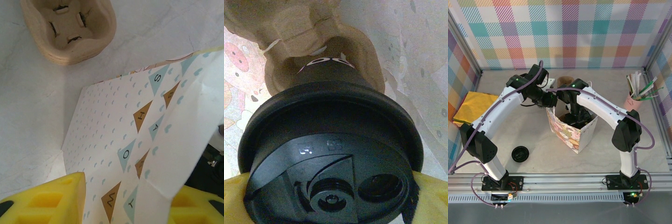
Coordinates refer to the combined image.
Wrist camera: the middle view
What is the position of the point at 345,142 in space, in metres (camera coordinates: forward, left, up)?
(0.062, -0.003, -0.010)

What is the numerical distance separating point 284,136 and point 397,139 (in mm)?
44

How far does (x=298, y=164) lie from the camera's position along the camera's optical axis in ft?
0.21

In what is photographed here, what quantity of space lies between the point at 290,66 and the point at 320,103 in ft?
0.32

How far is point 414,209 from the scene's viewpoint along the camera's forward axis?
0.252ft

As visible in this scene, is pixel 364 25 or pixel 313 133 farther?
pixel 364 25

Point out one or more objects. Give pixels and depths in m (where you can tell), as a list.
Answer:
- takeout coffee (330, 159): 0.064 m
- brown pulp carrier (296, 28)

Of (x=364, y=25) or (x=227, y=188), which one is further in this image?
(x=364, y=25)

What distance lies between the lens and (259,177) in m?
0.07

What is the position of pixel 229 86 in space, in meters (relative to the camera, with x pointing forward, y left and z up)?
(0.132, 0.080, 0.019)

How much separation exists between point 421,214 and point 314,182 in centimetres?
4.3

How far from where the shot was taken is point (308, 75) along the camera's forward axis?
4.16 inches

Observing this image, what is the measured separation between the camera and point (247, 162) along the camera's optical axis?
3.30 inches

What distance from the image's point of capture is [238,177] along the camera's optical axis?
81mm

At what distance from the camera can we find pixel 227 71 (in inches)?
5.32

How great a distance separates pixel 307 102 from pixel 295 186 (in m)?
0.03

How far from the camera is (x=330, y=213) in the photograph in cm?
7.5

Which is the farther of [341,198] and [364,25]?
[364,25]
